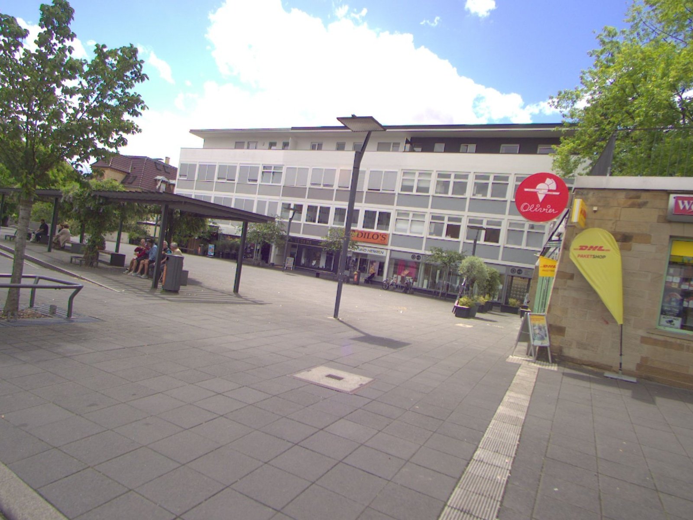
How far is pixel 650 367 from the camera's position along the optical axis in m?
7.92

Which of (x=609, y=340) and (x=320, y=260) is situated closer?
(x=609, y=340)

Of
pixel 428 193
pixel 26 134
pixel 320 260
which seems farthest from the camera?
pixel 320 260

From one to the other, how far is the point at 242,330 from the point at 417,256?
95.0 feet

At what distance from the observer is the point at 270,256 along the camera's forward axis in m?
43.3

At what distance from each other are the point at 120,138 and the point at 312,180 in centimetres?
3299

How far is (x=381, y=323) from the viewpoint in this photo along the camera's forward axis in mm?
12073

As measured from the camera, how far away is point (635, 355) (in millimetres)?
8057

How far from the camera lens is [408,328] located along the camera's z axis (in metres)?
11.6

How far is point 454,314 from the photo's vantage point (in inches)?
758

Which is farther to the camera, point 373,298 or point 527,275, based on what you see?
point 527,275

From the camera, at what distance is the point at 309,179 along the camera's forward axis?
40726 millimetres

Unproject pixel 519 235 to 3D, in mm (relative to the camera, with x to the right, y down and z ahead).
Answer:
(12858, -1754, 32585)

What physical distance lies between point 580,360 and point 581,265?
177 centimetres

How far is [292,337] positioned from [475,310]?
12.9 metres

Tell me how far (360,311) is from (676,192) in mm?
9002

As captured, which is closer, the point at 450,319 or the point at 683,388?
the point at 683,388

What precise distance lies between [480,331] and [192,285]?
31.5 ft

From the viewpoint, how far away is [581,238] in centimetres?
847

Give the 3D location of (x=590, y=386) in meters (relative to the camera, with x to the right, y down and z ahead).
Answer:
(3.86, 1.93, 6.91)

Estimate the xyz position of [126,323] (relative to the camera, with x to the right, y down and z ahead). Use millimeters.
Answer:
(-3764, 1041, 7114)

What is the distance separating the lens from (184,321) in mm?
8030

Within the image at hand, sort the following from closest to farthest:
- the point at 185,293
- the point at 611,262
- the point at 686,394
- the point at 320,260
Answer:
the point at 686,394 < the point at 611,262 < the point at 185,293 < the point at 320,260
